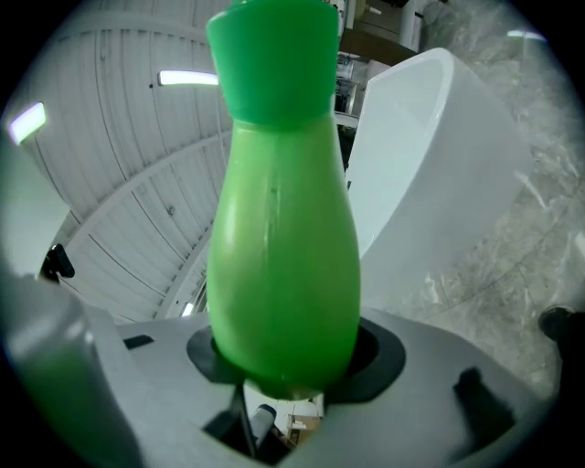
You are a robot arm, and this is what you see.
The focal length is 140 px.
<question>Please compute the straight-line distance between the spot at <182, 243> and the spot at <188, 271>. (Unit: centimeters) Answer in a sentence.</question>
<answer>The segment joining the spot at <182, 243> and the spot at <188, 271> has a length of 52.2 centimeters.</answer>
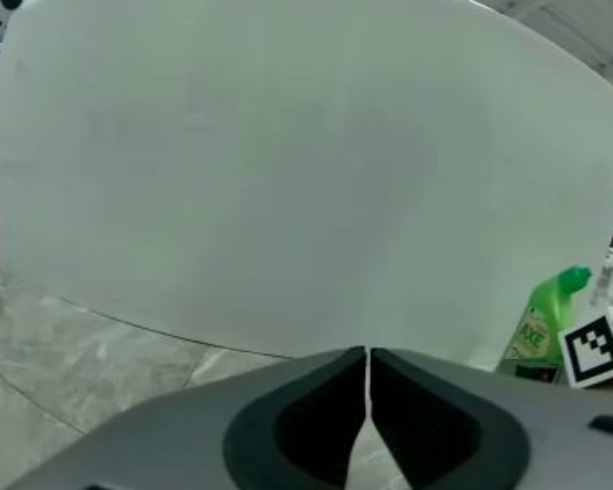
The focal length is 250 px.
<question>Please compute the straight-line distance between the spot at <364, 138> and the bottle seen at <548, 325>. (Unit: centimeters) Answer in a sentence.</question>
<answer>The segment joining the spot at <364, 138> and the bottle seen at <548, 325> has a length of 32.5 centimeters.</answer>
